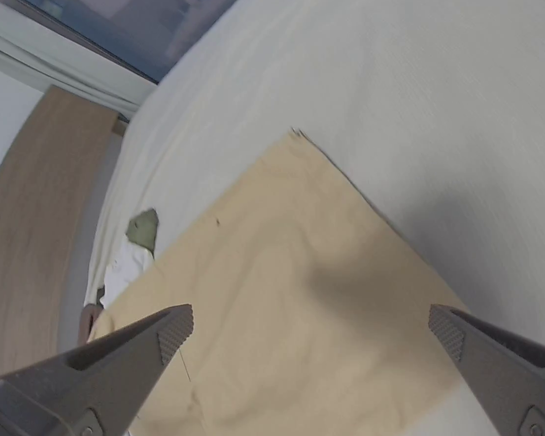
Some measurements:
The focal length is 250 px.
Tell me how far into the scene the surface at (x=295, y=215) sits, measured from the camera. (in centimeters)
Depth: 21.9 cm.
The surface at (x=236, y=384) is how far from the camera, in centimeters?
It's roughly 21.3 cm from the lens.
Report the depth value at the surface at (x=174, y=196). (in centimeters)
Its depth is about 44.5 cm.
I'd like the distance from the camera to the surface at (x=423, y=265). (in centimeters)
Looks like 14.0 cm.
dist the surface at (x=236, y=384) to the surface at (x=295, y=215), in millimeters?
Approximately 162 mm.
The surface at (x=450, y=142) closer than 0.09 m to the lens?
no
